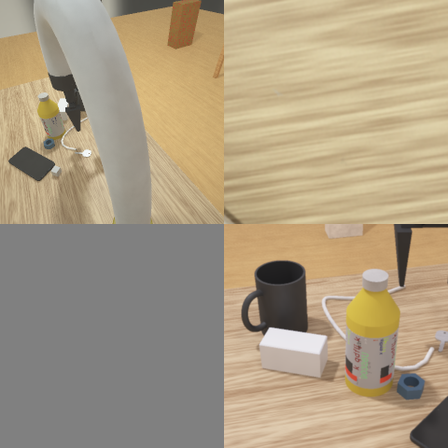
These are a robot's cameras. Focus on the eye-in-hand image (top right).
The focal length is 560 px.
**Please tell me the depth of the point at column 411, row 196 as seen from the camera. I need it in cm.**
approx. 18.7 cm

**Please tell me the depth of the point at column 404, row 104 as seen from the camera. I need it in cm.**
approx. 17.7 cm

**distance from the point at column 411, row 196 to the point at column 358, row 35? I need it in cm.**
approx. 5.7 cm

**What's the camera depth reading for the point at column 442, row 188? I need it in cm.**
approx. 18.4 cm

**What distance is the point at column 358, row 35 from the camera at? I need it in cm.**
approx. 17.2 cm

**For the log: distance between the point at column 404, row 104 and the point at column 442, row 188? I need it in cm.**
approx. 3.2 cm

